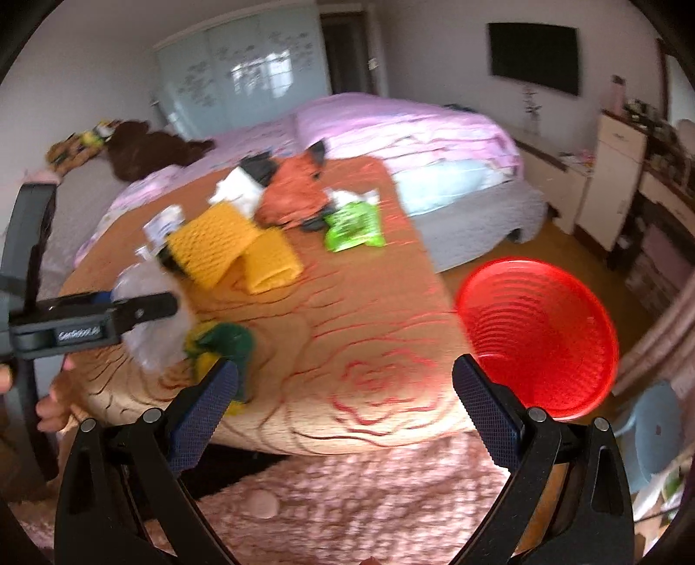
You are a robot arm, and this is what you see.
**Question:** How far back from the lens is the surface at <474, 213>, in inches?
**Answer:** 35.5

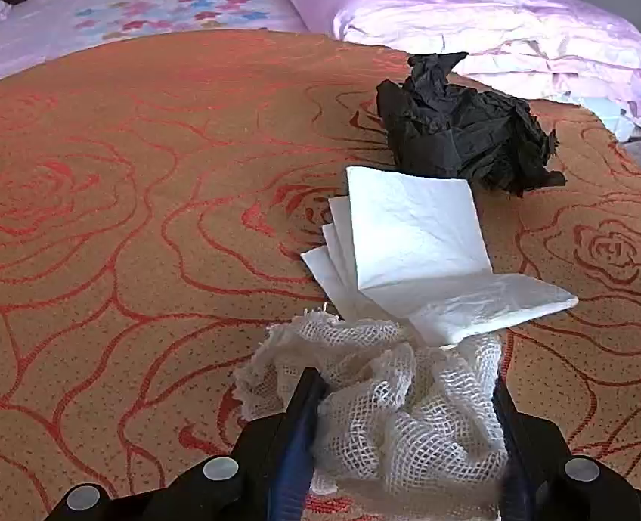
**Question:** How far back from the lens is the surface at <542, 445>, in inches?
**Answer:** 3.1

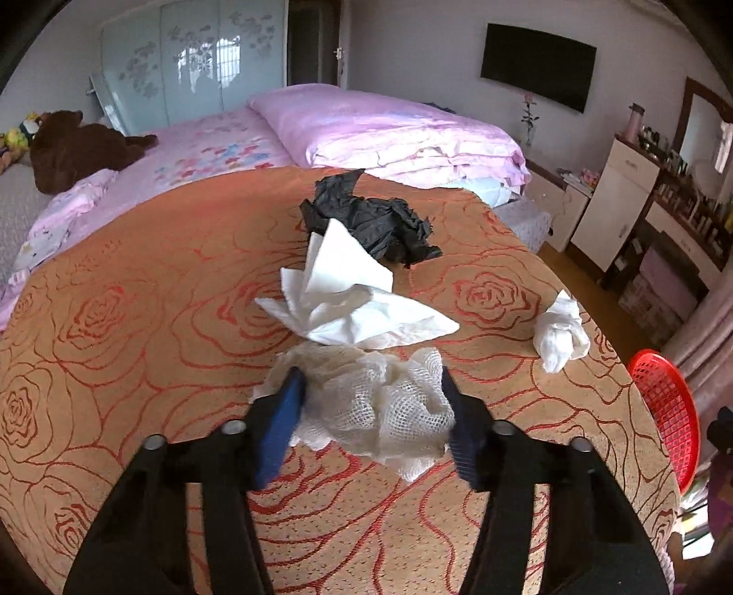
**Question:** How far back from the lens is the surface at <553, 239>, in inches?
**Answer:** 54.2

